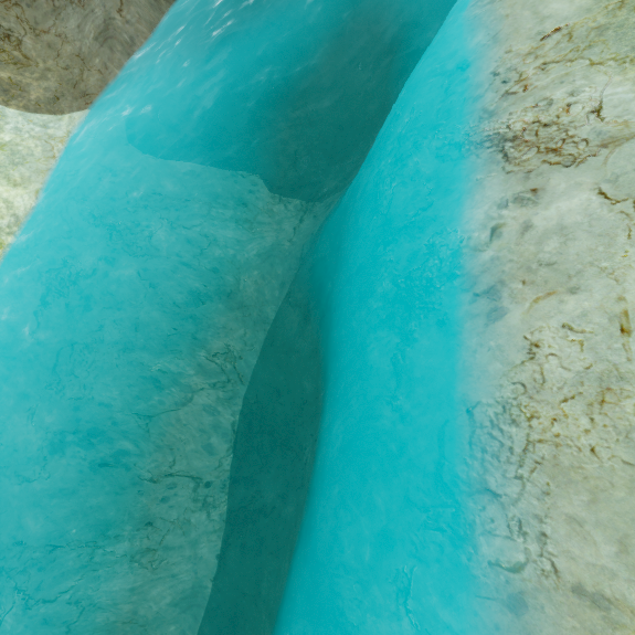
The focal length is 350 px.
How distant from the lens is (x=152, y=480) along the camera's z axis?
10.6m

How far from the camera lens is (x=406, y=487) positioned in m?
4.46

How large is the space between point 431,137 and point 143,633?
46.8ft

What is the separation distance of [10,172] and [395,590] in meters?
15.1

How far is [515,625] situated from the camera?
10.6 feet

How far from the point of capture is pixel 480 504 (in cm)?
374

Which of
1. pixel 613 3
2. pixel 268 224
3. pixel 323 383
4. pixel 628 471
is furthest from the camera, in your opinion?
pixel 268 224

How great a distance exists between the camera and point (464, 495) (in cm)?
389

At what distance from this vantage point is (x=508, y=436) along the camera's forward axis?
378 centimetres

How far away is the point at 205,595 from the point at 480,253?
11.8 m

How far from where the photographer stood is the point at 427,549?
13.2ft

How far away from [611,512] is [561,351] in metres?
1.49

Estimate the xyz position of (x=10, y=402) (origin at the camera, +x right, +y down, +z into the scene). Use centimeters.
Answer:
(-886, 246, 989)

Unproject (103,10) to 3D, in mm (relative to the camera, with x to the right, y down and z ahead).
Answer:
(-7248, -10358, 12034)

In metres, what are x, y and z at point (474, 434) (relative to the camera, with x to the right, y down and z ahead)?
(1.77, 1.33, 4.02)

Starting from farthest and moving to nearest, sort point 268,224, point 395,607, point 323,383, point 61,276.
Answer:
point 268,224
point 61,276
point 323,383
point 395,607

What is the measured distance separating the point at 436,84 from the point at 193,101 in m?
10.4

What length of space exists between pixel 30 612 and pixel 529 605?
37.4 feet

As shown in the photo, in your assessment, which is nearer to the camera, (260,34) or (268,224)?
(268,224)

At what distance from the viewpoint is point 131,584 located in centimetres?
944

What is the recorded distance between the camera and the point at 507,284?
433cm

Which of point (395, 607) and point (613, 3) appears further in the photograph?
point (613, 3)
